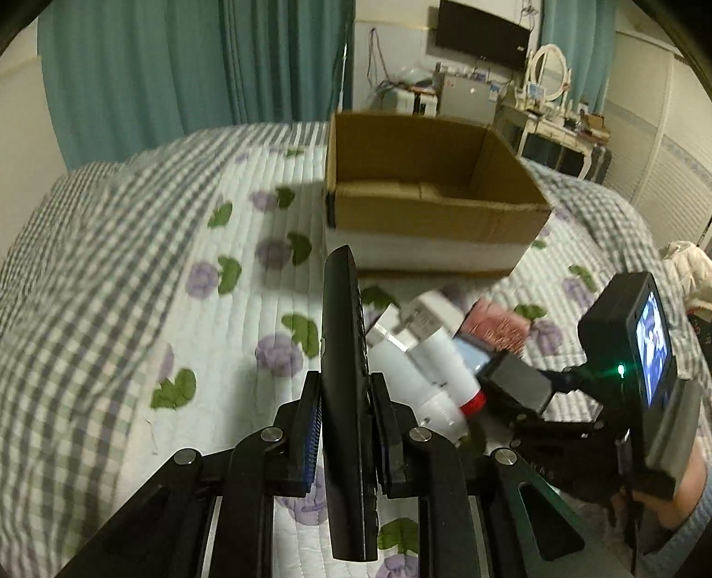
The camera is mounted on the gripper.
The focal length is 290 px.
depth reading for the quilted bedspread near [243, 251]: 30 cm
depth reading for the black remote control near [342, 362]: 11 cm
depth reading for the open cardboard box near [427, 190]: 40 cm
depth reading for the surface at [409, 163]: 39 cm
